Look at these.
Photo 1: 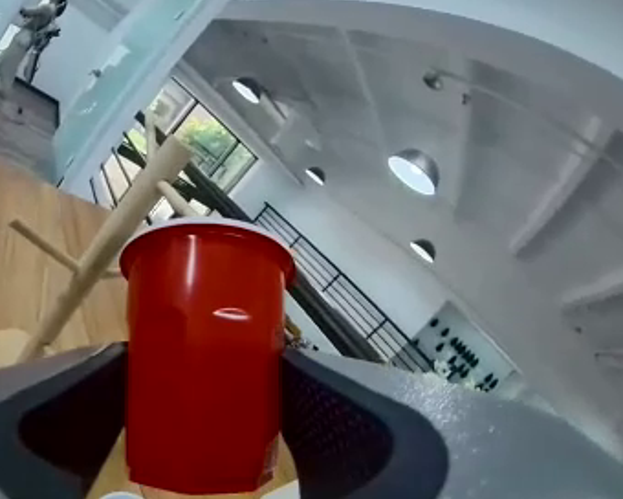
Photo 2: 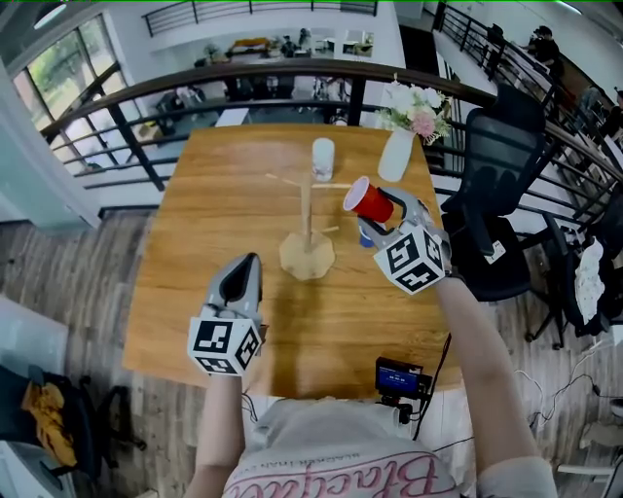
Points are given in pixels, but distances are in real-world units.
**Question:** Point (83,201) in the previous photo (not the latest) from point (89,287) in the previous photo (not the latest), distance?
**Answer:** Approximately 0.62 m

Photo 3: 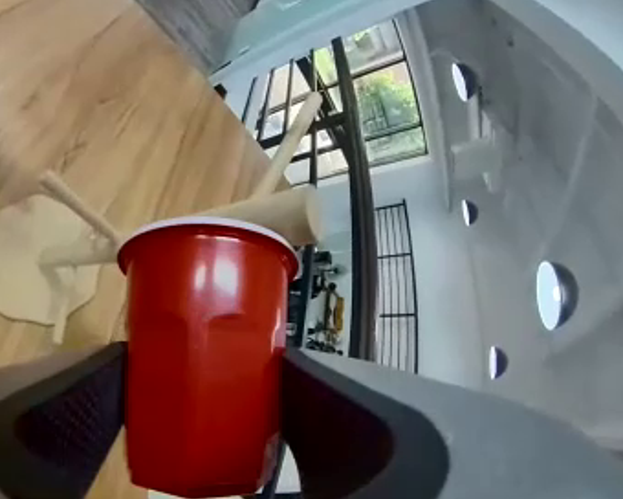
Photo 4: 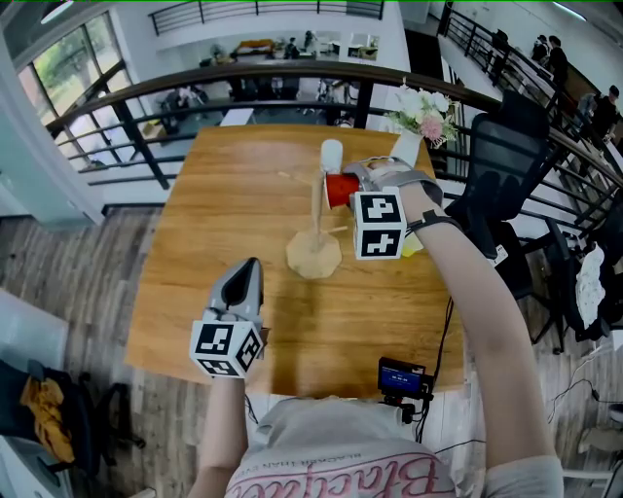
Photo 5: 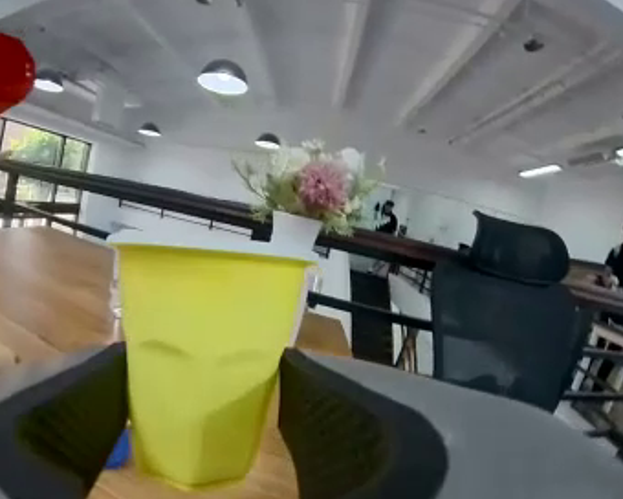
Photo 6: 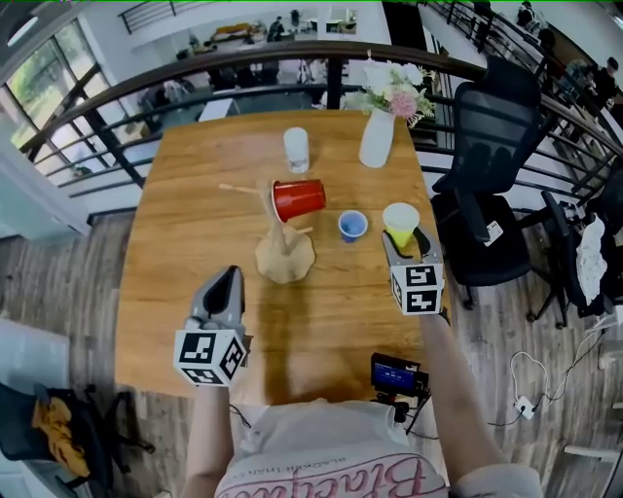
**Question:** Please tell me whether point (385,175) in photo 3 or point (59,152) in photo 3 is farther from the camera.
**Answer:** Point (385,175) in photo 3

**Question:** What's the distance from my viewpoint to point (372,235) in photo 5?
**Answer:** Approximately 0.87 m

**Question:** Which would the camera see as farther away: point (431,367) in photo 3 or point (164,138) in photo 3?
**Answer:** Point (431,367) in photo 3

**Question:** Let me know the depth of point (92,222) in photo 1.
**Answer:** Approximately 0.53 m

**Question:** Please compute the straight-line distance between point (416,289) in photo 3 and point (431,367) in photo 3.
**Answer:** Approximately 1.74 m

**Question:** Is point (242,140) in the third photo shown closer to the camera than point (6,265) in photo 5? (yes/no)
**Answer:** No

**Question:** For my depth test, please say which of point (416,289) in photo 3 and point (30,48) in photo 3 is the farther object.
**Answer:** Point (416,289) in photo 3

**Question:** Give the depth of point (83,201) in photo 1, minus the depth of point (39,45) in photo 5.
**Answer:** -1.59 m

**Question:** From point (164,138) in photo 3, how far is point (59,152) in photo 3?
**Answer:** Approximately 0.21 m

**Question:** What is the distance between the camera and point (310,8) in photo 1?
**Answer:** Approximately 1.30 m

